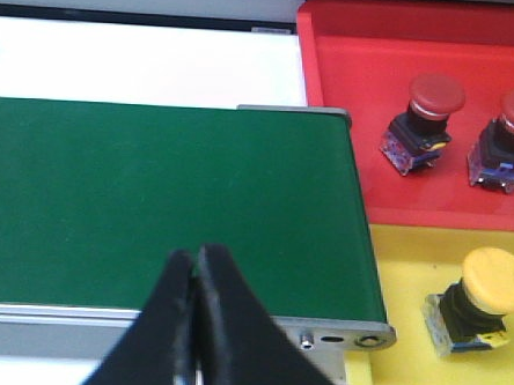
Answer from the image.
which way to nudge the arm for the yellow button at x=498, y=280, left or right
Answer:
right
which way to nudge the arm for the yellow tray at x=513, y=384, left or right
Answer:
right
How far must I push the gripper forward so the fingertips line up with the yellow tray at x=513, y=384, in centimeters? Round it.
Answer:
18
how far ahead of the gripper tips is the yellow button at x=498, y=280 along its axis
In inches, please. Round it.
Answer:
6
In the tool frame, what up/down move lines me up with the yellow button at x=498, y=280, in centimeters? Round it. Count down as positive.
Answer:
11
